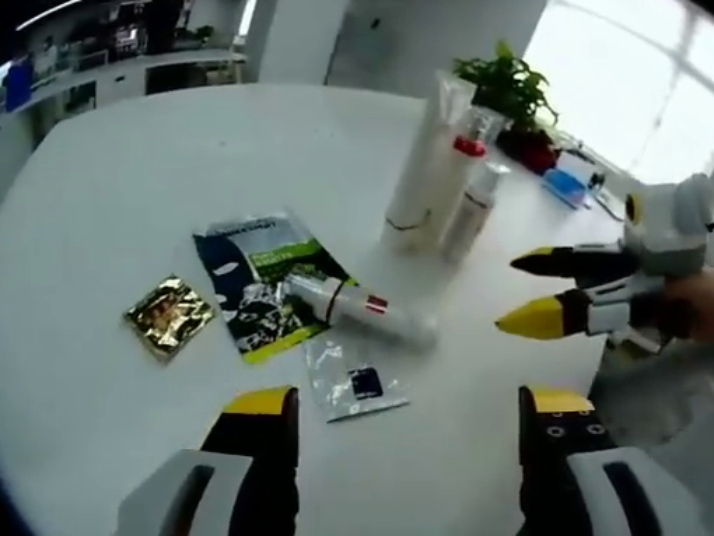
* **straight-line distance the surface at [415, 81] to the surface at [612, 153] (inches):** 74
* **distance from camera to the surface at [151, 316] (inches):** 7
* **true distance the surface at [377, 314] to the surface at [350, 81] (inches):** 133
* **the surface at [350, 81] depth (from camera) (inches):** 113
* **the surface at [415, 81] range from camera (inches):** 94
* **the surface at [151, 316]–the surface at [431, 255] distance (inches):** 11
